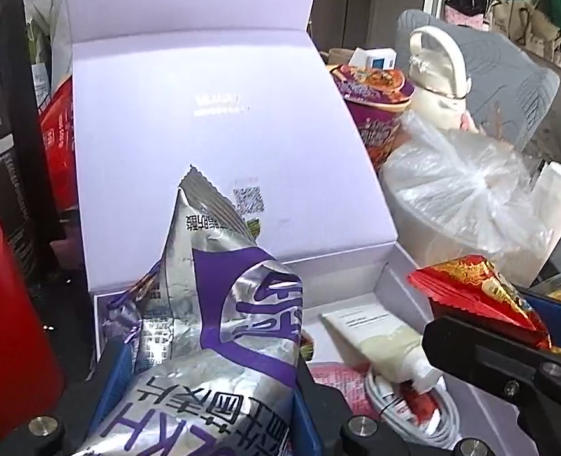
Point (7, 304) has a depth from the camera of 14.4 cm.
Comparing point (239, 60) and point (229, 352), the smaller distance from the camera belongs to point (229, 352).
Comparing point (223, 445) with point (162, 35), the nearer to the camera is point (223, 445).
